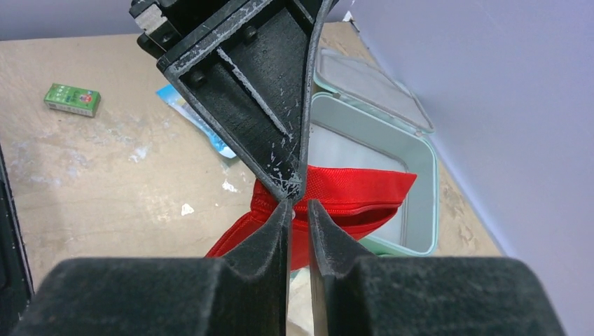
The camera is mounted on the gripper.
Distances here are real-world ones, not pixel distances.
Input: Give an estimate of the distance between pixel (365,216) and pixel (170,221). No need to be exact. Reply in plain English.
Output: Around 32 cm, point to point.
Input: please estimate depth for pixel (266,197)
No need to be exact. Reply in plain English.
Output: About 15 cm from the camera.
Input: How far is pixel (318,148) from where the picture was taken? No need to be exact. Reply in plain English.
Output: Depth: 55 cm.
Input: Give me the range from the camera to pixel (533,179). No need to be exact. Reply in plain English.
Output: That's 56 cm.
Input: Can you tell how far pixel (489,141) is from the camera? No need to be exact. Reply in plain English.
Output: The camera is 60 cm from pixel (489,141).
